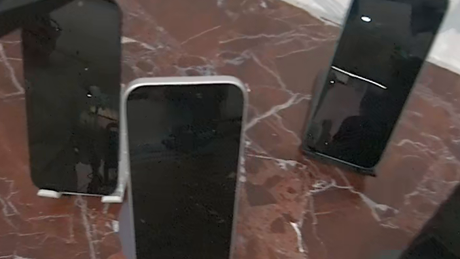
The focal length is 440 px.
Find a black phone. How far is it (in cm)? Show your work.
Location: (394, 19)
Edges: (334, 55), (411, 88)
Size in the image = √((411 - 334)² + (88 - 55)²) = 84 px
True size ≈ 6.8 cm
Depth = focal length × true size / size in the image = 440 × 6.8 / 84 = 35.6 cm
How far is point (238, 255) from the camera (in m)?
0.370
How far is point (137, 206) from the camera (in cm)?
29.0
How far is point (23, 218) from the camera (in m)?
0.374
